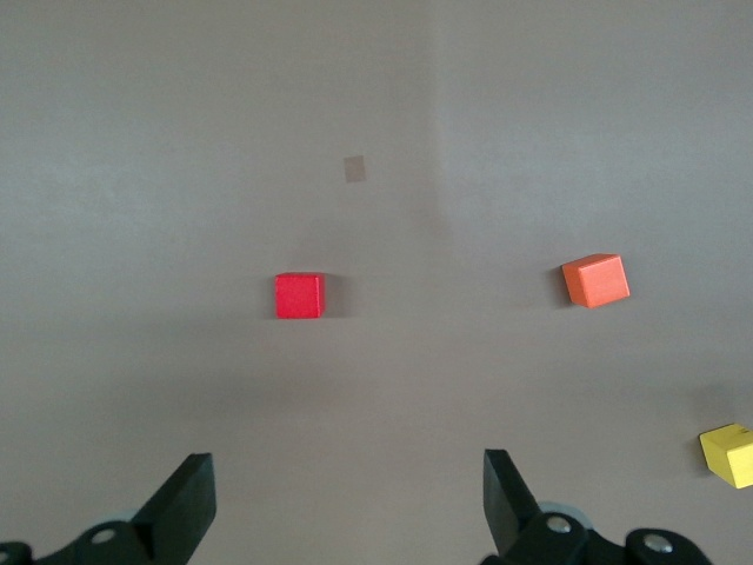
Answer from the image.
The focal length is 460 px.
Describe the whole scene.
Three small blocks, one red, one orange and one yellow, sit spread out on a plain grey surface. Two black gripper fingers reach in from the bottom of the picture. There is also a small brownish square mark on the surface near the upper middle.

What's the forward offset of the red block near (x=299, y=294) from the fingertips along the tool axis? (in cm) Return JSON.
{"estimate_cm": 34.4}

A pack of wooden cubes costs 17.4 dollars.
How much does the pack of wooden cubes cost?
The pack costs 17.4 dollars.

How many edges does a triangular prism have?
Nine edges

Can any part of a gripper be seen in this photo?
Yes, black gripper fingers are visible along the bottom edge.

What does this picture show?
It shows a few brightly coloured blocks on a grey surface, with a black gripper at the bottom.

